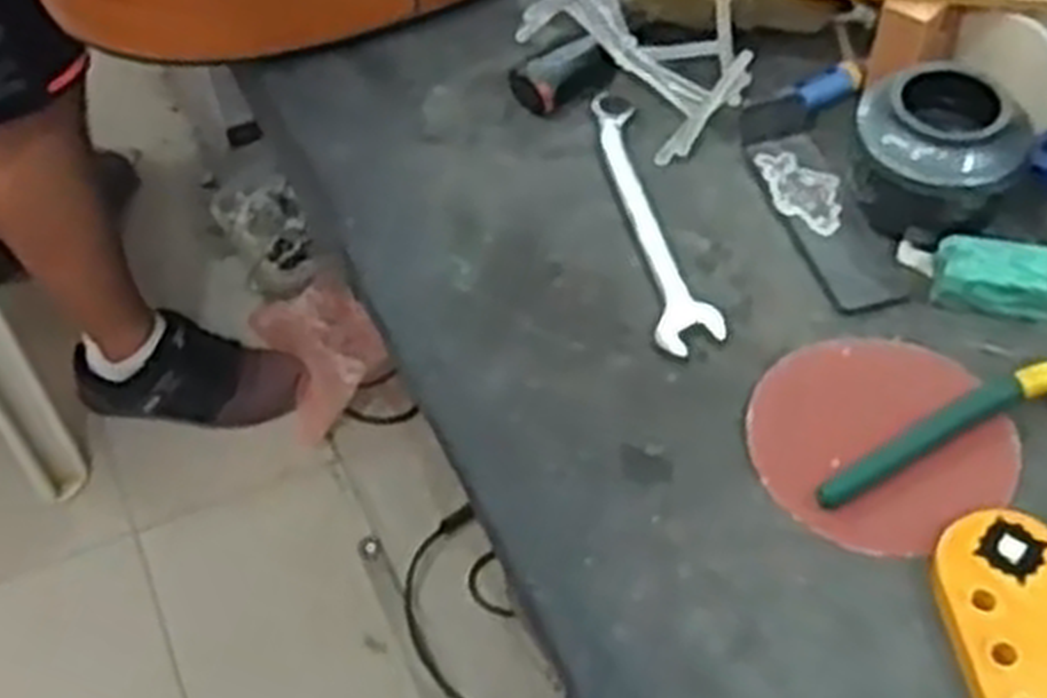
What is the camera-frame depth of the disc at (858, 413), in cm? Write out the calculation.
Opposite edges: (745, 445), (1021, 445)
Physical size across the view: about 12.6 cm
Size in the image = 1021 - 745 = 276 px
Focal length: about 1340 px
Distance from the camera = focal length * physical size / size in the image = 1340 * 12.6 / 276 = 61.2 cm
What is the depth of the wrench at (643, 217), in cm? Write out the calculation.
Opposite edges: (606, 96), (715, 344)
Physical size across the view: about 14.3 cm
Size in the image = sqrt((715 - 606)^2 + (344 - 96)^2) = 271 px
Distance from the camera = focal length * physical size / size in the image = 1340 * 14.3 / 271 = 70.7 cm
